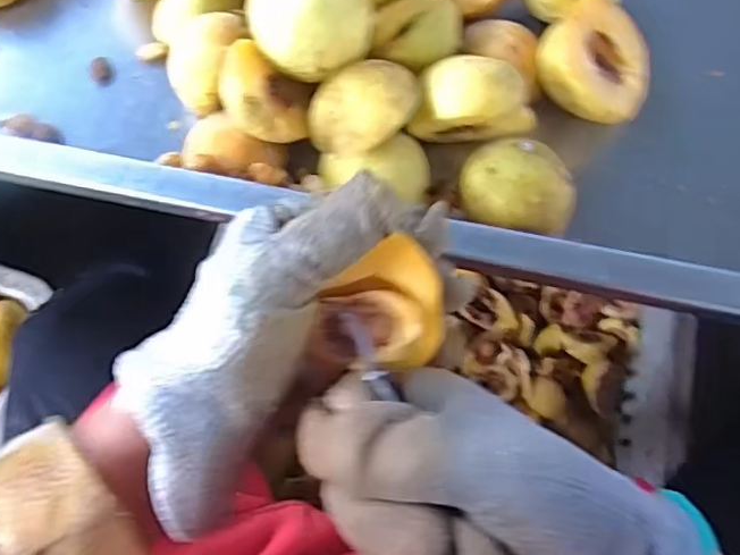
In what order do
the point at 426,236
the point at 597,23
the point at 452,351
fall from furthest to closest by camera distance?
the point at 452,351 > the point at 597,23 > the point at 426,236

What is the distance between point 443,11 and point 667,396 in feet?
1.046

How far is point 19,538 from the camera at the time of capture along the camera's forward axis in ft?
0.731

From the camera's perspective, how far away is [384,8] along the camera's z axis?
385 millimetres

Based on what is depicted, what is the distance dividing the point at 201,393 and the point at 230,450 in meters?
0.023

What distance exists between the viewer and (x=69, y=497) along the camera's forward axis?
0.752 ft

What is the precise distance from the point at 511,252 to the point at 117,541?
0.232 meters

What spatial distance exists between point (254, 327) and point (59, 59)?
1.037ft

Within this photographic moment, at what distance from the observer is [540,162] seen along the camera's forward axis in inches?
15.46

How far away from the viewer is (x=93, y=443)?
0.246m

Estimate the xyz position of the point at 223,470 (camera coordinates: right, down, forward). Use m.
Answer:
(-0.052, 0.067, 0.243)

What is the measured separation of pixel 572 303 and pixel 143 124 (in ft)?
1.246

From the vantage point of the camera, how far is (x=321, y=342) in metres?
0.267

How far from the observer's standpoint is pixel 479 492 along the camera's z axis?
0.221 metres

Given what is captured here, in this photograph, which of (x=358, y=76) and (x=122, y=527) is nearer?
(x=122, y=527)

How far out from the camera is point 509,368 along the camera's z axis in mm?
566

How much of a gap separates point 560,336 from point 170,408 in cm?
41.8

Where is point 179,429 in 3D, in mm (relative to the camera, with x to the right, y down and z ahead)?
(-65, 52, 233)

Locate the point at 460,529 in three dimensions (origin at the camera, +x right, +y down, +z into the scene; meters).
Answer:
(0.028, 0.078, 0.223)

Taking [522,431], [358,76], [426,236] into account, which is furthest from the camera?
[358,76]

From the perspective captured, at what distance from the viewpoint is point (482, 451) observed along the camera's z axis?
222 millimetres

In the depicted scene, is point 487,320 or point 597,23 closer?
point 597,23

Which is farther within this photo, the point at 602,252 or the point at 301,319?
the point at 602,252
